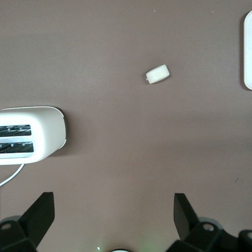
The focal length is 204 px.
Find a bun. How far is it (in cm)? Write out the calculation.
Pixel: (157, 73)
Opposite edges: (146, 80), (167, 69)
Span in pixels = √((167 − 146)² + (80 − 69)²) = 24 px
Physical span ≈ 6.8 cm
Distance = focal length × physical span ÷ span in pixels = 204 × 6.8 ÷ 24 = 57.8 cm
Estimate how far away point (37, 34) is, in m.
0.598
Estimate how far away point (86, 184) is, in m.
0.672
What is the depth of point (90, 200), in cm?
68.0
